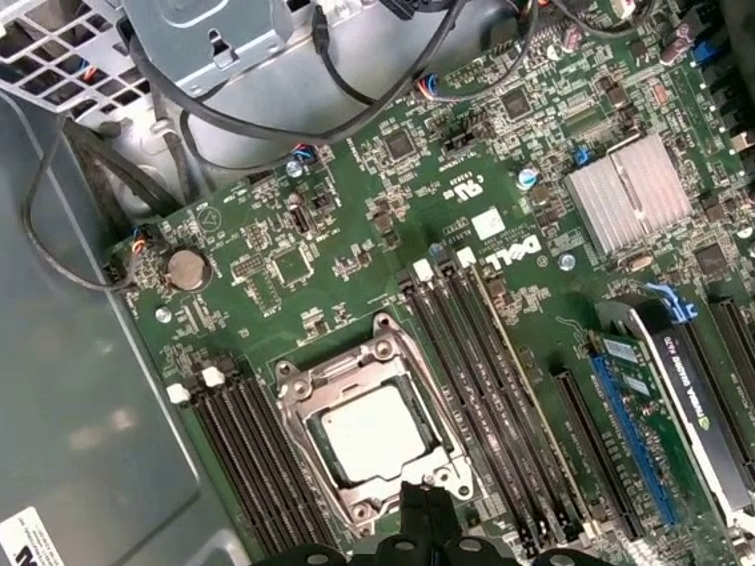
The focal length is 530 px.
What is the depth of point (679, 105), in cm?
25.0
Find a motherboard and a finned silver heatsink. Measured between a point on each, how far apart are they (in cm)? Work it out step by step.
Motherboard: at (530, 300), depth ≈ 26.3 cm
Finned silver heatsink: at (629, 193), depth ≈ 24.7 cm
Offset in the image plane ≈ 6.5 cm
Depth offset = 26.3 - 24.7 = 1.6 cm
Distance = sqrt(offset in the image plane^2 + depth offset^2) = sqrt(6.5^2 + 1.6^2) = 6.7 cm
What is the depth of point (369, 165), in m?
0.265
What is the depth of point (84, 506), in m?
0.200
